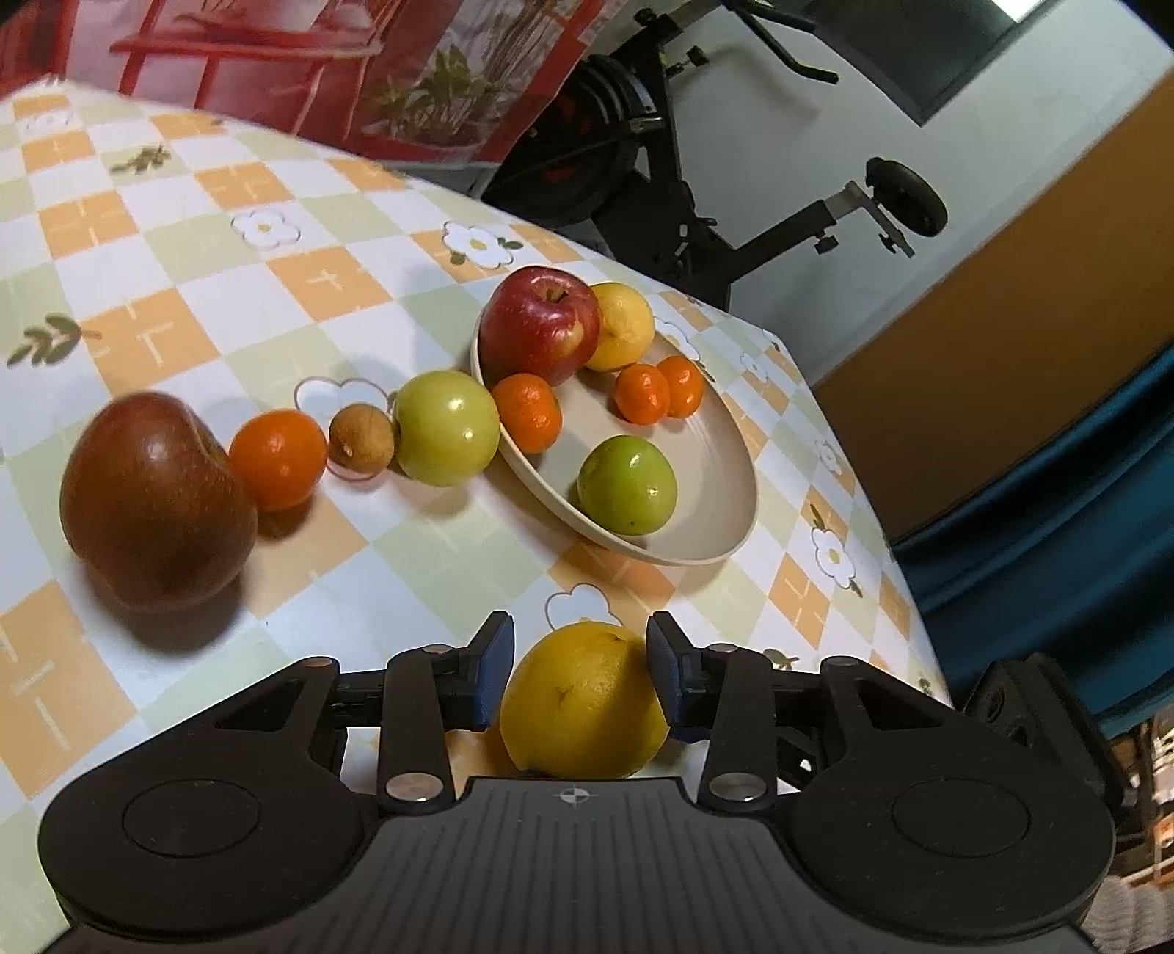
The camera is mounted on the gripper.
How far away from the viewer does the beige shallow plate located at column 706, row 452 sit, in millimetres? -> Estimated at 359 millimetres.
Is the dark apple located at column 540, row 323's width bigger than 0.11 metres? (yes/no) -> no
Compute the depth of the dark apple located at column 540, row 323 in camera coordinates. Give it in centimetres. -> 24.6 centimetres.
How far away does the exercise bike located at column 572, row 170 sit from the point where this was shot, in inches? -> Approximately 45.8 inches.
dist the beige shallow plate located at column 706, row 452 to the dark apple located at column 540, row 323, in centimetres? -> Roughly 16.2 centimetres.
